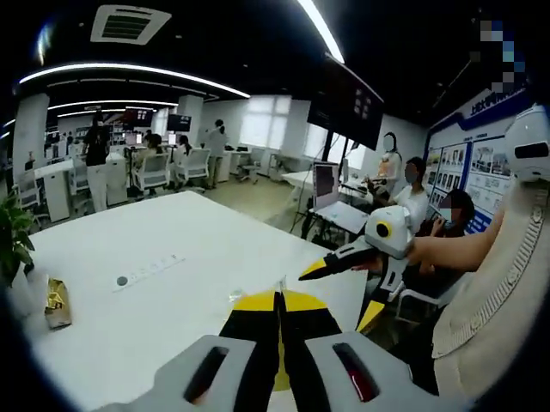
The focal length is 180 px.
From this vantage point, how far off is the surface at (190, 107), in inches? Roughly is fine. 212
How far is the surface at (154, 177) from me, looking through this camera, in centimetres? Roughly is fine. 217
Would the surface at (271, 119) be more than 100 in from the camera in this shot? Yes.
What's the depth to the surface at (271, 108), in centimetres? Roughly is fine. 494
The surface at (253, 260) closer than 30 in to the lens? Yes.
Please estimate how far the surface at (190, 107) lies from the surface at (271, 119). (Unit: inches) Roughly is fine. 126
